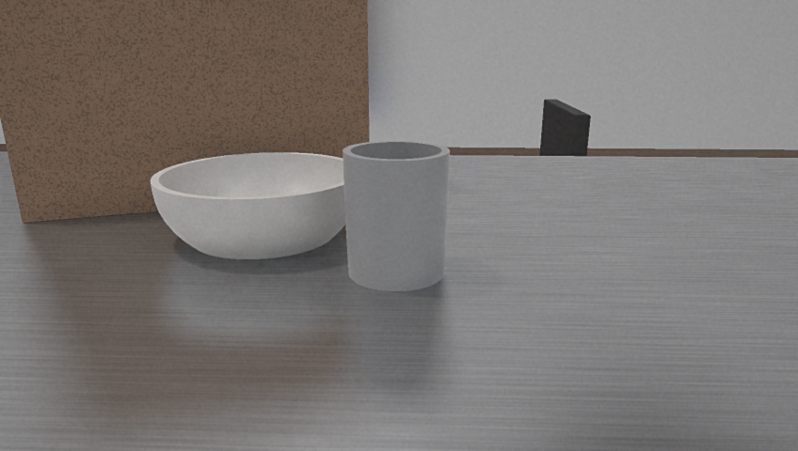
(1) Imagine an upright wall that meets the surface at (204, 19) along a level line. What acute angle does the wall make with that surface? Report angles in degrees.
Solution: About 0°.
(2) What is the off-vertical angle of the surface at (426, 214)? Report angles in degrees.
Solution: About 1°.
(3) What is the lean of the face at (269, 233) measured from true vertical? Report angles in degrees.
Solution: About 23°.
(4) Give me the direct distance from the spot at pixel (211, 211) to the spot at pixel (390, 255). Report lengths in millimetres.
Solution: About 88 mm.
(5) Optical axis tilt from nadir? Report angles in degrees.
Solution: About 72°.
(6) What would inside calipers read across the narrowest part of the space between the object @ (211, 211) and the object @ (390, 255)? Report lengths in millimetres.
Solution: About 14 mm.
